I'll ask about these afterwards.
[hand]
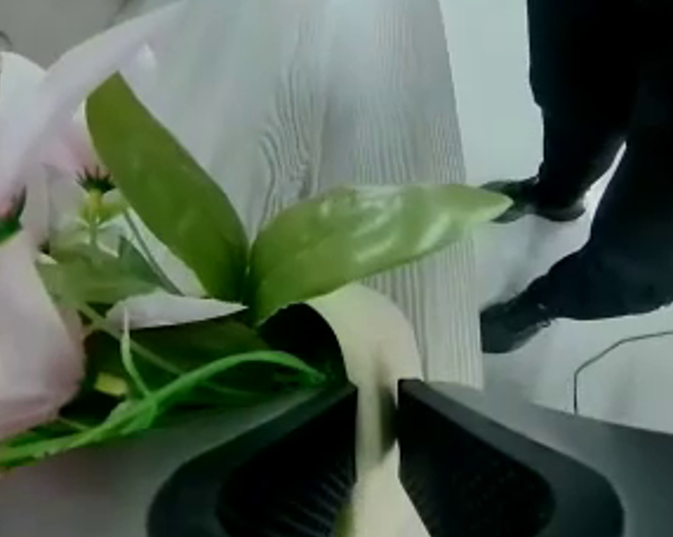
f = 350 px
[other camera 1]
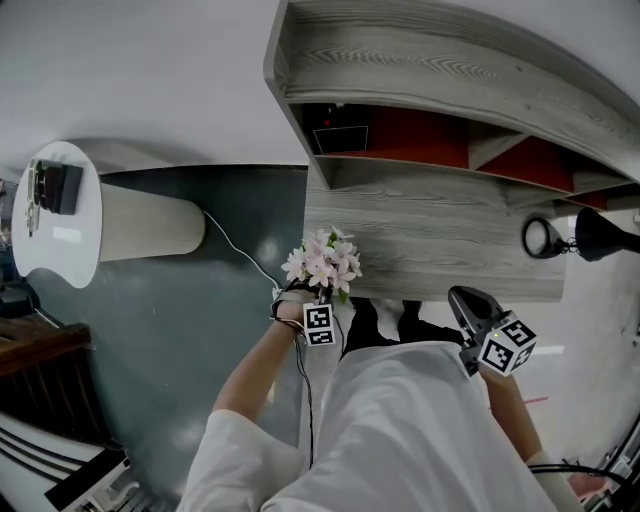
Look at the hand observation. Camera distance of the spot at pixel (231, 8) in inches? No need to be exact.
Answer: 12 inches
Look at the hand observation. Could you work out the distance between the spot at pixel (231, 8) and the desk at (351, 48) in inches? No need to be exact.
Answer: 7 inches
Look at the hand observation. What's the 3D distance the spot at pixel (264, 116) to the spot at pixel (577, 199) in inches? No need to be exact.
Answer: 30 inches
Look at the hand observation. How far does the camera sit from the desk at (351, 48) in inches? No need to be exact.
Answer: 9 inches
